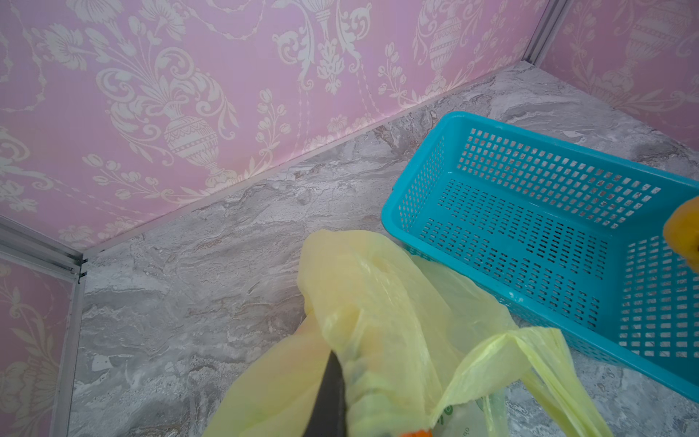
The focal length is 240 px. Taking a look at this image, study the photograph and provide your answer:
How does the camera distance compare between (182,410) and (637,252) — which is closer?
(182,410)

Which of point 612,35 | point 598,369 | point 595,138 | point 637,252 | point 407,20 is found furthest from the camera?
point 612,35

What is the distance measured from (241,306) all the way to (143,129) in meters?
0.312

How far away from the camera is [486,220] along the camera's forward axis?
1.401 ft

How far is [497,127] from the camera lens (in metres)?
0.398

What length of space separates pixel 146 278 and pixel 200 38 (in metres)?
0.379

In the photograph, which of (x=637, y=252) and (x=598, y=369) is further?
(x=637, y=252)

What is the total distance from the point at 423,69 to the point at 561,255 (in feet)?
1.456

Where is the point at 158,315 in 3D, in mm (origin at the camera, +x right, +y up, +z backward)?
(-304, -153, -396)

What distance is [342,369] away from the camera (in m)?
0.075

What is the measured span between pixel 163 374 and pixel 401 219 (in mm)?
404

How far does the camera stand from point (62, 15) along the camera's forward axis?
0.283 m

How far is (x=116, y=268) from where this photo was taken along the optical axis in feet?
1.472

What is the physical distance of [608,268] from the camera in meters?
0.367

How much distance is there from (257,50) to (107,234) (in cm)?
45.9

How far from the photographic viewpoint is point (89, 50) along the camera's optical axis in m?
0.313

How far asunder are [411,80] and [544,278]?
458 millimetres

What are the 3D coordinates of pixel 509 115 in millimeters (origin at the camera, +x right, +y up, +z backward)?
(373, 211, -562)

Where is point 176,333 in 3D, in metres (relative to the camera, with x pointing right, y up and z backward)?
(-0.263, -0.172, -0.379)

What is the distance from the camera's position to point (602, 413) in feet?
0.940

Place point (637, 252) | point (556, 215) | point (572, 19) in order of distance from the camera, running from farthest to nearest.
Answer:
point (572, 19) → point (556, 215) → point (637, 252)

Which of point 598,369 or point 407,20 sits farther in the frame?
point 407,20

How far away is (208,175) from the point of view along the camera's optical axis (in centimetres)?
50.8
